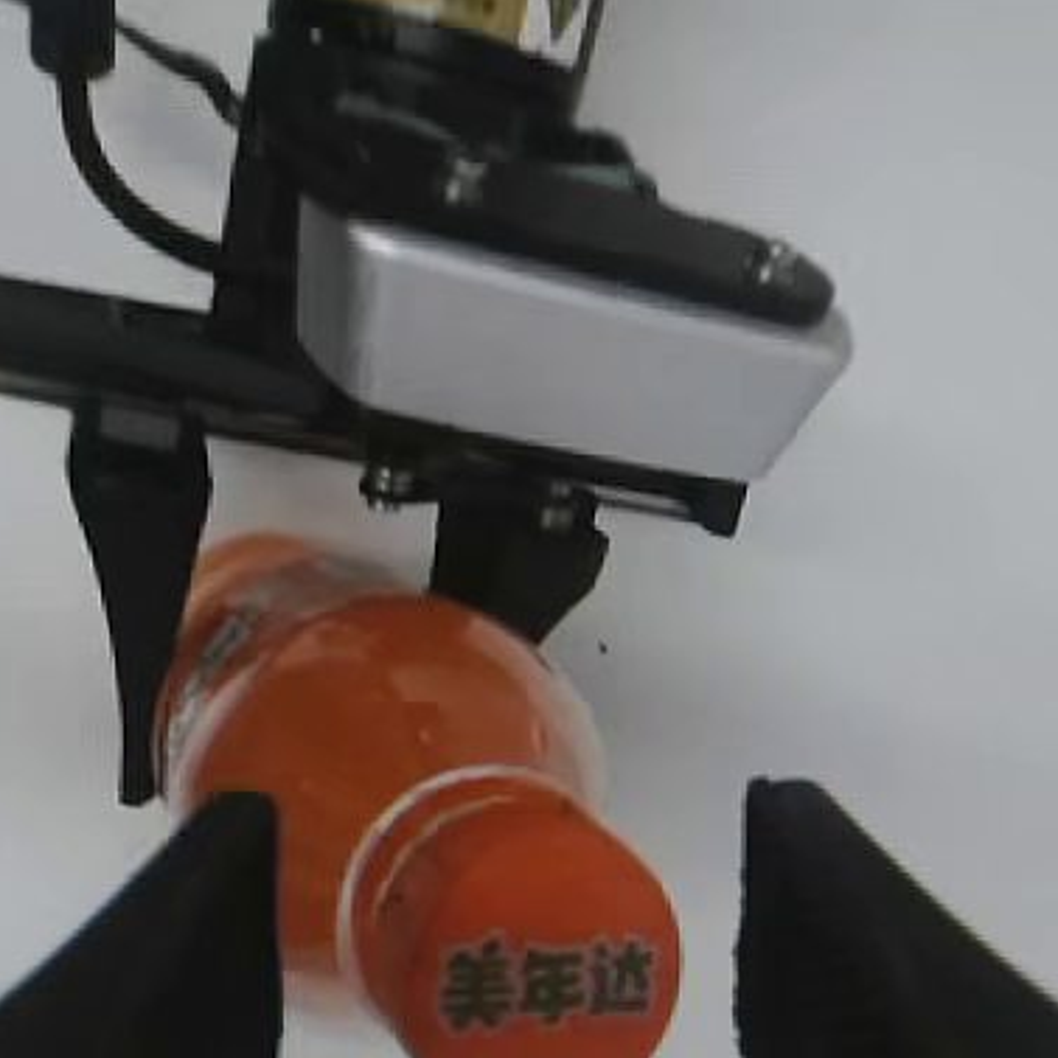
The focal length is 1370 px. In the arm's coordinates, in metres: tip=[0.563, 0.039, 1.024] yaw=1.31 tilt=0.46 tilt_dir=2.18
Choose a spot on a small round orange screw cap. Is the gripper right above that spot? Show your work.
Small round orange screw cap: pixel (545, 972)
Where the gripper would land: (469, 850)
Error right in the image ≈ 0.007 m
Error up in the image ≈ -0.012 m
Image right, in the arm's axes = (cos(yaw), sin(yaw)) = (cos(1.31), sin(1.31)) = (0.258, 0.966)
Image up, in the arm's axes = (-sin(yaw), cos(yaw)) = (-0.966, 0.258)
Move = error right × image right + error up × image up = 0.007 × (0.258, 0.966) + (-0.012) × (-0.966, 0.258) = (0.013, 0.004) m
New position = tip + move = (0.563, 0.039) + (0.013, 0.004) = (0.576, 0.043) m
Length of the move = √(0.013² + 0.004²) = 0.014 m
Lined up (within 0.02 m)? 0.014 < 0.02, so yes
